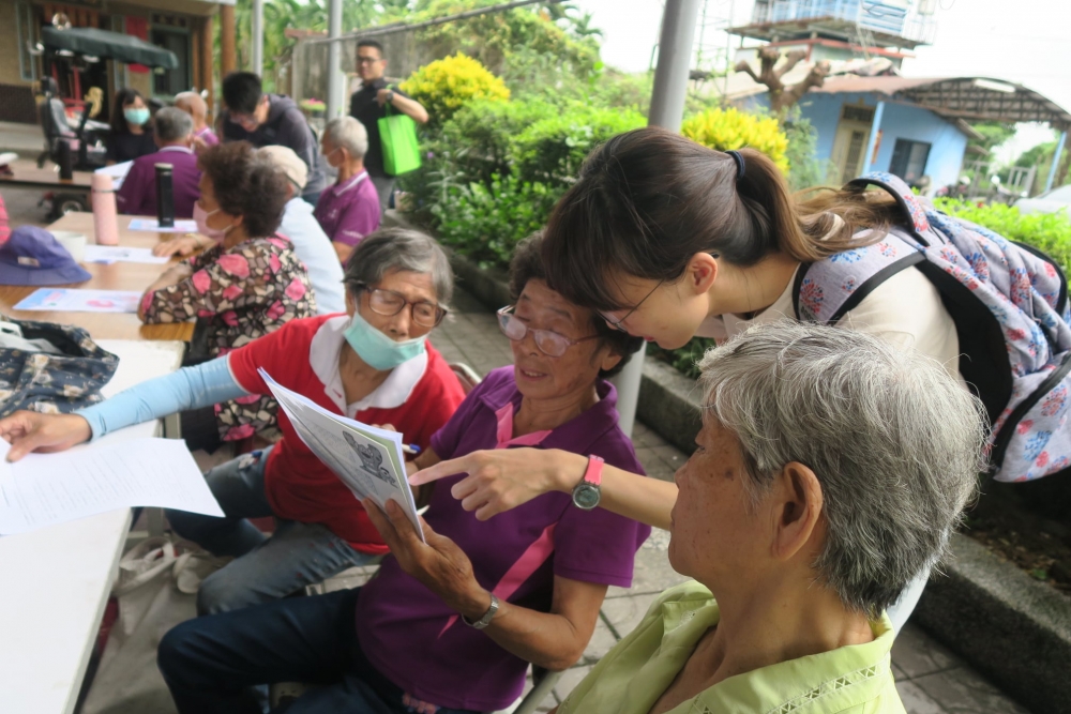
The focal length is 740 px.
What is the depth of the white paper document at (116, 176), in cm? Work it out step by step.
Endpoints: (94, 172), (133, 162)
Actual size ~ 31.4 cm
Apparent size = sqrt((133 - 94)**2 + (172 - 162)**2) = 40 px
Distance = focal length * actual size / apparent size = 740 * 31.4 / 40 = 580.9 cm
